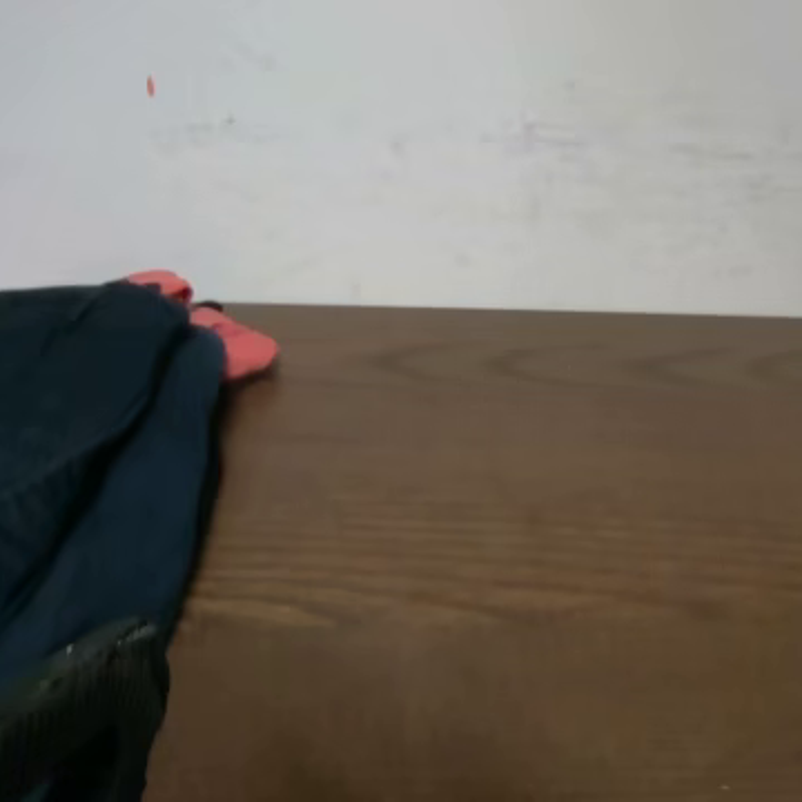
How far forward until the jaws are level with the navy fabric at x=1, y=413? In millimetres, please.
Roughly 255 millimetres ahead of the tips.
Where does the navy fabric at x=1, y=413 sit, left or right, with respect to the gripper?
Left, as far as I can tell.
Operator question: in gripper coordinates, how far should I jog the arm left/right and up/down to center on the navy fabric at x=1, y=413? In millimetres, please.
Shift 260 millimetres to the left and 94 millimetres down.
